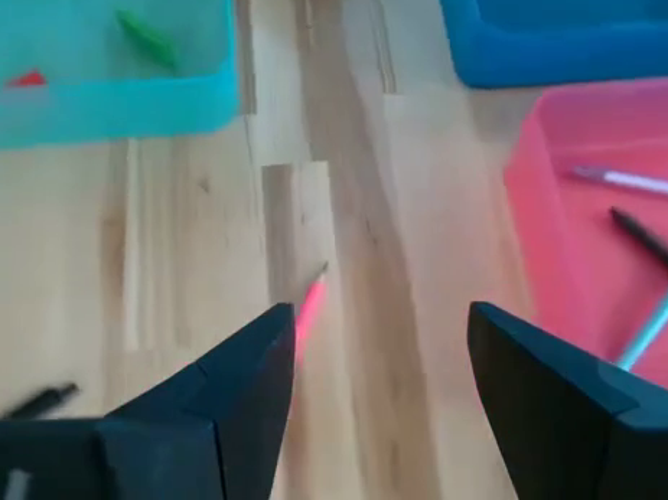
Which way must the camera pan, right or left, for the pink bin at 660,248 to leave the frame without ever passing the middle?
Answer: Left.
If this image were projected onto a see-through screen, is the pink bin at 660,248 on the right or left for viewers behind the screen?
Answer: Left.
